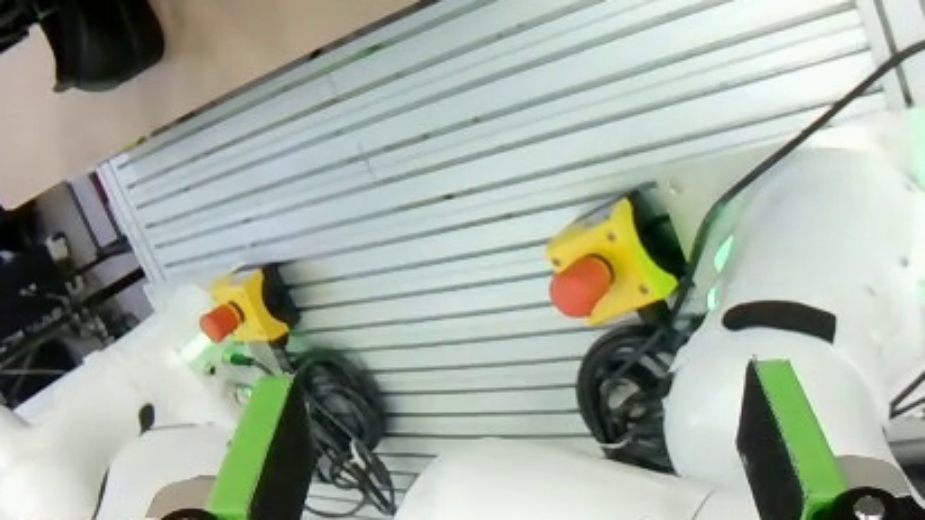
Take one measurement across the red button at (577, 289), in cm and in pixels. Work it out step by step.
Real size ≈ 4.8 cm
Edges: (559, 308), (605, 262)
Size in pixels = √((605 - 559)² + (308 - 262)²) = 65 px
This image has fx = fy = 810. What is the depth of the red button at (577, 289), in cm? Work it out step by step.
Depth = focal length × real size / size in pixels = 810 × 4.8 / 65 = 59.8 cm
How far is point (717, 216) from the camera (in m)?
0.581
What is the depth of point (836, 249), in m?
0.437
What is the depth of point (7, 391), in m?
2.980
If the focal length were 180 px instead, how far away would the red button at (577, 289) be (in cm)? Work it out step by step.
Depth = focal length × real size / size in pixels = 180 × 4.8 / 65 = 13.3 cm
